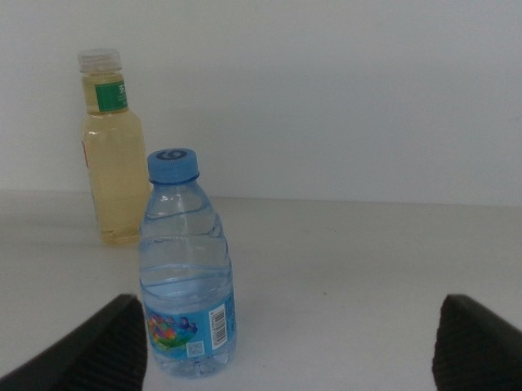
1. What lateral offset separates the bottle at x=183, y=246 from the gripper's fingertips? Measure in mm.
61 millimeters to the left.
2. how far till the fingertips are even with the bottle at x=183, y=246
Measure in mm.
~186 millimeters.
